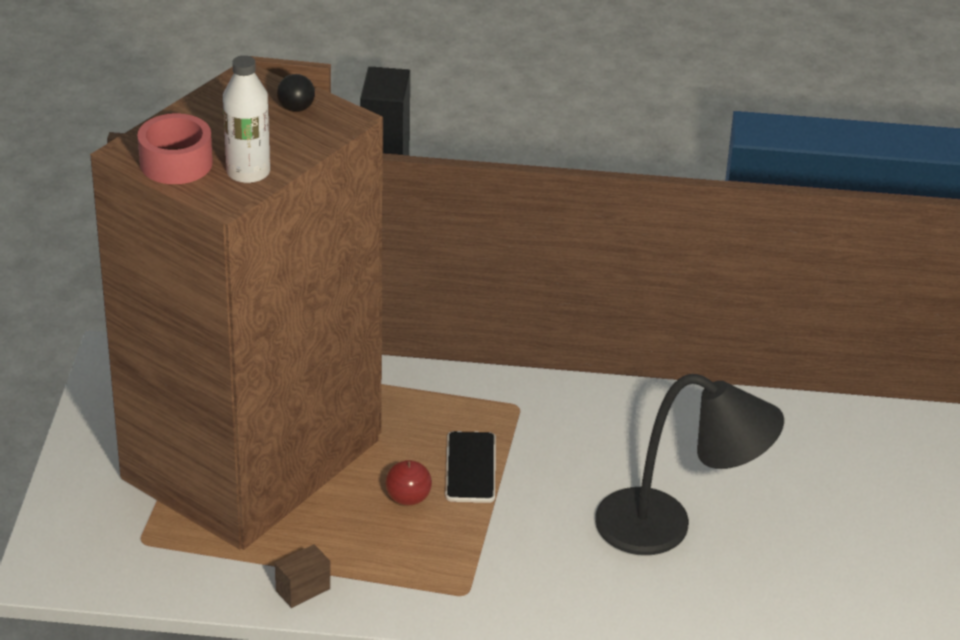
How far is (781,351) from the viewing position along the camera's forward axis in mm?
4033

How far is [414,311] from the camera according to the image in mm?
4057

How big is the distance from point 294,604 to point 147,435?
33.8 cm

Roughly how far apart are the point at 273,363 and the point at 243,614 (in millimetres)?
365

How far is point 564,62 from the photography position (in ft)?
18.949

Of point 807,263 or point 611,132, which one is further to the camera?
point 611,132

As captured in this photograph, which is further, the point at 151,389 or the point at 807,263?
the point at 807,263

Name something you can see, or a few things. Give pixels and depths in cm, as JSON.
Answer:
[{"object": "ball", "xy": [296, 92], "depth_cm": 321.4}]

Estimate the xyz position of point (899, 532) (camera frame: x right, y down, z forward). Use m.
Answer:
(0.629, 0.319, 3.485)

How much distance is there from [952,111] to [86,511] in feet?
9.515

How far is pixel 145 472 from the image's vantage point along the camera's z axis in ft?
11.390

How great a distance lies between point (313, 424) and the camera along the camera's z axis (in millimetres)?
3429

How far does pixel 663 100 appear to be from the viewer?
18.554ft

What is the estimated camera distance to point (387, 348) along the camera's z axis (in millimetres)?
4116

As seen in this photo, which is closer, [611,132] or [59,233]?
[59,233]

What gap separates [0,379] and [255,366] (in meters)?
1.682

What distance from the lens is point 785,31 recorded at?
5919mm

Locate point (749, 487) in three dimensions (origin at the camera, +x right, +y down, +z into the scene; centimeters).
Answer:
(41.2, 25.6, 355.3)
